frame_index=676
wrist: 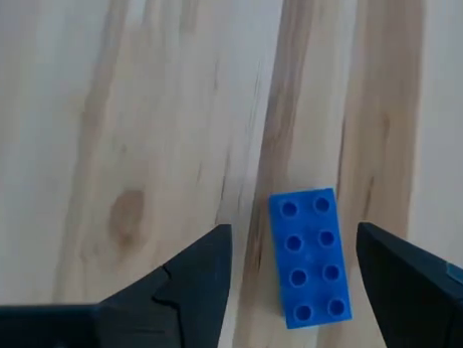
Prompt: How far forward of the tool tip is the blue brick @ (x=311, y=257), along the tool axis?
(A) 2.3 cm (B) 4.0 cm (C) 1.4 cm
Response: (B)

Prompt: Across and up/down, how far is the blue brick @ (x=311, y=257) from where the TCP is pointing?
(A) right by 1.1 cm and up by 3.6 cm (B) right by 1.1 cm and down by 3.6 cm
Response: (B)

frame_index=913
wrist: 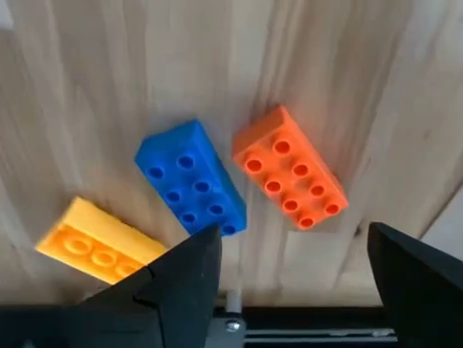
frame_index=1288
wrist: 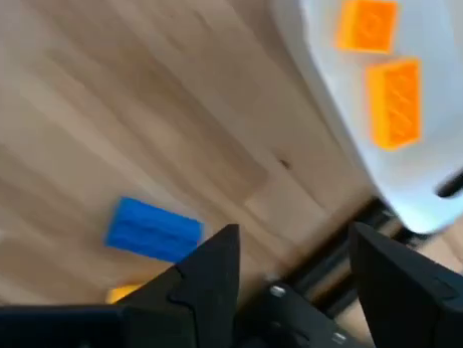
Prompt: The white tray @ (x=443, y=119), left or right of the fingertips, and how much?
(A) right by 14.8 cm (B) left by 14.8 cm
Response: (A)

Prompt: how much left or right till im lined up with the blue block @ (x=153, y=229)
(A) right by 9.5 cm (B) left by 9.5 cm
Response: (B)

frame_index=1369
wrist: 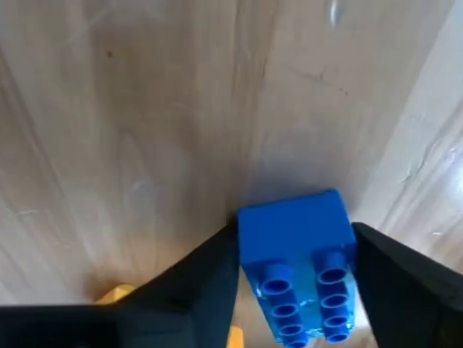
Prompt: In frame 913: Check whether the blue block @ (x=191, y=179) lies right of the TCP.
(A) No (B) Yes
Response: (A)

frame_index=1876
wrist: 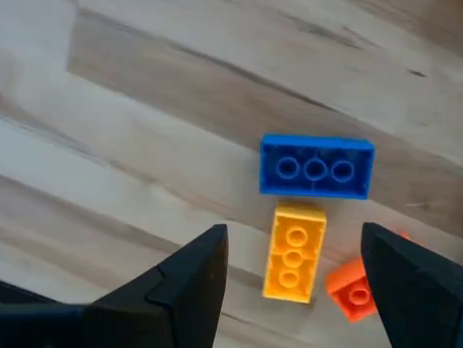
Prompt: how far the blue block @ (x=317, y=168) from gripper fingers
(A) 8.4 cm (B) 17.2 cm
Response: (A)

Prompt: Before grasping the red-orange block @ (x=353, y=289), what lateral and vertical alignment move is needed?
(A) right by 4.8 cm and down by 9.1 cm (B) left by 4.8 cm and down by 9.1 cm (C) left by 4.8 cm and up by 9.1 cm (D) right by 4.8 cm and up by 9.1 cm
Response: (A)

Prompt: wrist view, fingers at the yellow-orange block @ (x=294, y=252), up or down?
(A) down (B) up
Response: (A)

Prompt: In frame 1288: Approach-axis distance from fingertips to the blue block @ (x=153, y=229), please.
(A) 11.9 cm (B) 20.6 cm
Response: (A)

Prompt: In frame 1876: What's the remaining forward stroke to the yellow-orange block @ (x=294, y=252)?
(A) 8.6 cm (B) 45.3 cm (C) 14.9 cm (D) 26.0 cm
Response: (A)

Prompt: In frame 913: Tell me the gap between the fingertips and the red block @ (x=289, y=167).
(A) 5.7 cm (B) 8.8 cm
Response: (A)

